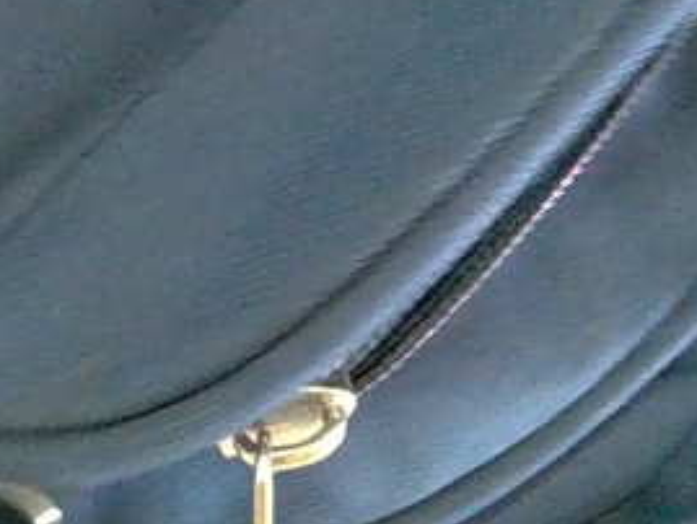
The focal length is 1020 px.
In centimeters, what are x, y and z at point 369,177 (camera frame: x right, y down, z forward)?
(0.2, -0.8, 9.7)

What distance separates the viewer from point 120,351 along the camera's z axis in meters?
0.093

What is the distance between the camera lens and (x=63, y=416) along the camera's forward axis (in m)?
0.092

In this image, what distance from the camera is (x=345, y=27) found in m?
0.100

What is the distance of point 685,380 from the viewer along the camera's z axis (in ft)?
0.520

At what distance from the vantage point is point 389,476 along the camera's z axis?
134 millimetres

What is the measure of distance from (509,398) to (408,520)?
2.2cm

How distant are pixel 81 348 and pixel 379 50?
1.58 inches

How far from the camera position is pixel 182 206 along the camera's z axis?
9.6 centimetres

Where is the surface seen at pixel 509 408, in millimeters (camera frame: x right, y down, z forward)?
(21, 19, 137)

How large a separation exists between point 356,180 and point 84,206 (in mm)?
26

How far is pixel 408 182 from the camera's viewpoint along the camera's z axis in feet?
0.319

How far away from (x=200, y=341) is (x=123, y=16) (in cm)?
3.2

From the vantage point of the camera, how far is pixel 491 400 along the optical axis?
0.446ft

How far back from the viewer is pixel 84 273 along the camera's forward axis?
93 millimetres

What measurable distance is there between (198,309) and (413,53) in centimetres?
3.2

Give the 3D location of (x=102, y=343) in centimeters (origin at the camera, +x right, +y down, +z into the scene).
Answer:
(-2.3, 0.8, 9.3)

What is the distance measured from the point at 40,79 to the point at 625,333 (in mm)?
85
